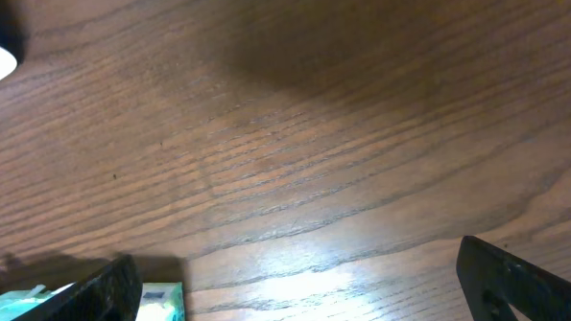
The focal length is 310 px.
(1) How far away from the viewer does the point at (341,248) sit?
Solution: about 0.187 m
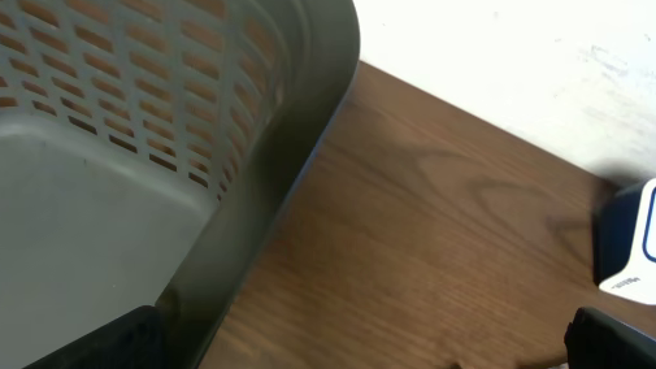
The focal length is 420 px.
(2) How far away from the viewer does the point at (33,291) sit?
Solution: about 0.346 m
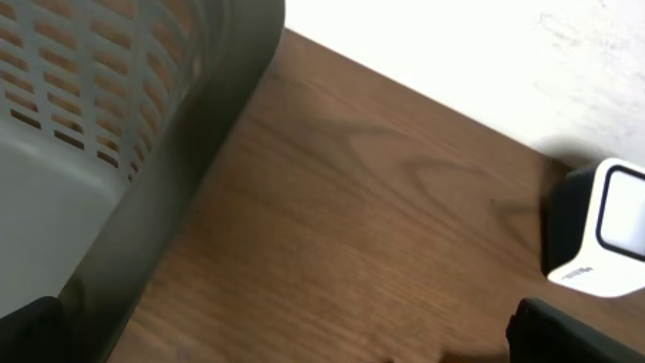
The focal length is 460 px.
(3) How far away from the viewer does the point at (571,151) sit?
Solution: about 0.564 m
